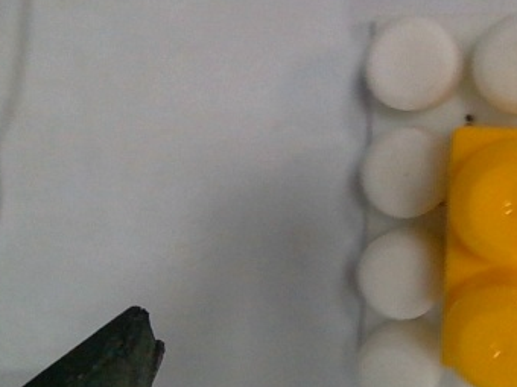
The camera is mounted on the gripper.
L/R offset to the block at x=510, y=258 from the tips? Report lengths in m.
0.027 to the right
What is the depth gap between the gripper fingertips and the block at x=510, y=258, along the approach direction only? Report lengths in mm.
34
